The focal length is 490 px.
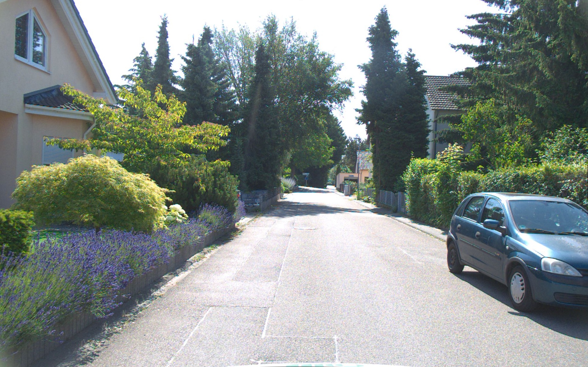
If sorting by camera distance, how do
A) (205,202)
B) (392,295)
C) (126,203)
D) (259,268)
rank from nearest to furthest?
1. (392,295)
2. (126,203)
3. (259,268)
4. (205,202)

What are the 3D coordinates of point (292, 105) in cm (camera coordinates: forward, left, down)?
(3334, 40, -482)

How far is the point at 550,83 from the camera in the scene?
2026 cm

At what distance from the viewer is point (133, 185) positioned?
7.37 metres

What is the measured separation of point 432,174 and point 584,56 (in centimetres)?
719

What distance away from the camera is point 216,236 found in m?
11.9

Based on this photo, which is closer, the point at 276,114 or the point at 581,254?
the point at 581,254

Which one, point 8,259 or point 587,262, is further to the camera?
point 587,262

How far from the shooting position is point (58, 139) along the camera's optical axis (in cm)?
1201

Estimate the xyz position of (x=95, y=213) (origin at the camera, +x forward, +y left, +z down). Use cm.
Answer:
(690, 283, 44)

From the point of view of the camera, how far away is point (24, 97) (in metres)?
12.7

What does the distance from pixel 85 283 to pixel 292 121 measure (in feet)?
90.7

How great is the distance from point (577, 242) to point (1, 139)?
42.1 feet

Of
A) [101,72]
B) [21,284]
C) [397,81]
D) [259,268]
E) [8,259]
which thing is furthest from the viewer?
[397,81]

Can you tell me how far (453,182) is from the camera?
16452mm

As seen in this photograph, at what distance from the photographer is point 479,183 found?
14.4 meters

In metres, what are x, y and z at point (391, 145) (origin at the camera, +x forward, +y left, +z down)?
(31.07, -5.82, -2.13)

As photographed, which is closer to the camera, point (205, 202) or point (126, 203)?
point (126, 203)

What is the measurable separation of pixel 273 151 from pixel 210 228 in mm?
17731

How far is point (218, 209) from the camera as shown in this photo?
1202cm

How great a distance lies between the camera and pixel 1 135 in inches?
494

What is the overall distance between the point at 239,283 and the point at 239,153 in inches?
722

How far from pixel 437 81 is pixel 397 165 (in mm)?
11226
